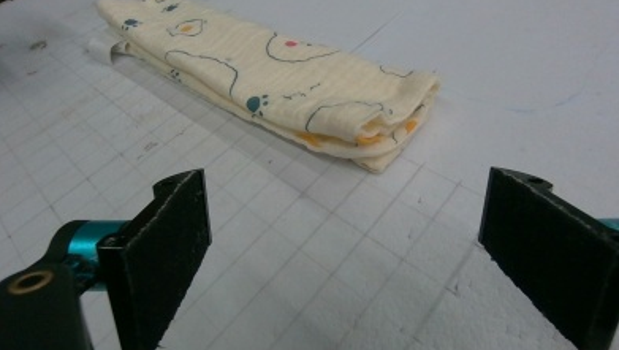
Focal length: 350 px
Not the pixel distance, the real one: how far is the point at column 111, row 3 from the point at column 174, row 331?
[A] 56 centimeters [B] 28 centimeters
[B] 28 centimeters

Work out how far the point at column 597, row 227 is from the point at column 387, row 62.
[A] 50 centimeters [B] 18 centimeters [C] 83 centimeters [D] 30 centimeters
[B] 18 centimeters

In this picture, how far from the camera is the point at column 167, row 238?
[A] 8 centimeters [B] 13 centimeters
[A] 8 centimeters

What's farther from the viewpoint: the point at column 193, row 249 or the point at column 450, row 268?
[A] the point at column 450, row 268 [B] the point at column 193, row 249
[A] the point at column 450, row 268

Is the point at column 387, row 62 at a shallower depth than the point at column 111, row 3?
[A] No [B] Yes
[B] Yes

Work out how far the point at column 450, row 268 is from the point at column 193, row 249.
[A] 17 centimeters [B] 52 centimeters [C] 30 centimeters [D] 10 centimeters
[D] 10 centimeters

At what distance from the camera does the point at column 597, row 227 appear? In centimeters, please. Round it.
7 centimeters

